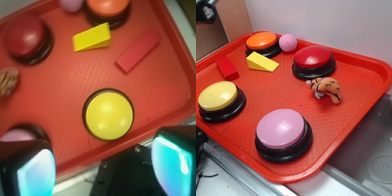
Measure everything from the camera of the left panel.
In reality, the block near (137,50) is 3 centimetres wide.
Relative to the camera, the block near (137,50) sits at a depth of 24 centimetres.
